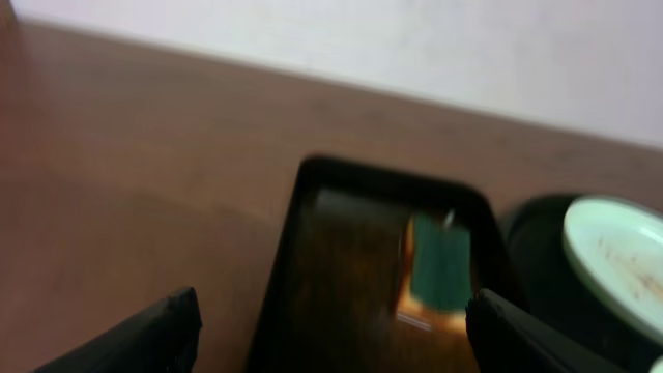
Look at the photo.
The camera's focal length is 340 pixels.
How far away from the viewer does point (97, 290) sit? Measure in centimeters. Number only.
23.1
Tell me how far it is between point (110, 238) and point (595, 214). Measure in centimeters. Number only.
49.5
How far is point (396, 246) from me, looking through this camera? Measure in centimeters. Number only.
30.9
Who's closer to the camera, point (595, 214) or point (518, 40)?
point (595, 214)
